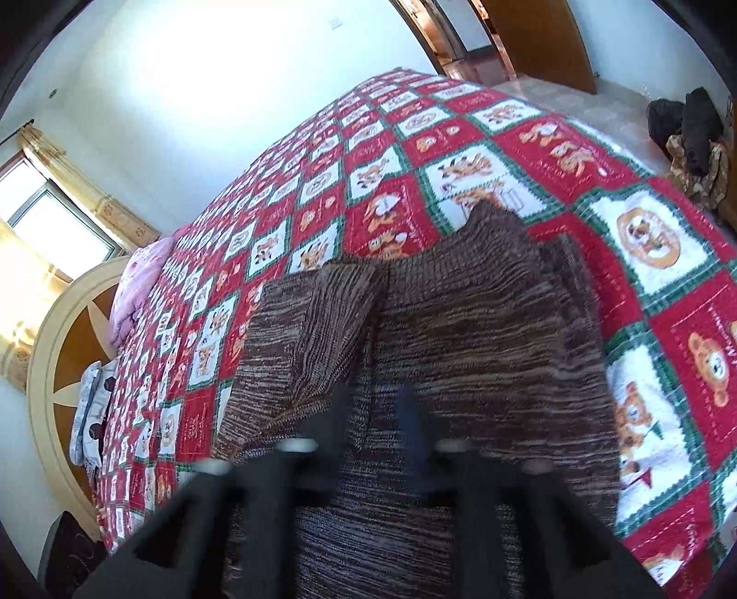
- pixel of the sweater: (460, 332)
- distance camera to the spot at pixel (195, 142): 1.559 m
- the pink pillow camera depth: 1.076 m
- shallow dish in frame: No
